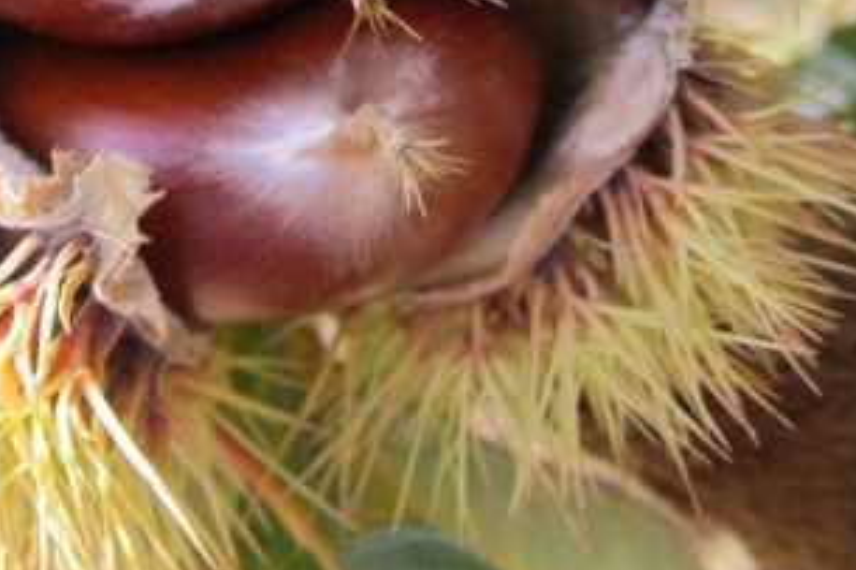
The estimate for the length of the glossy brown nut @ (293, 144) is 3.3 centimeters.
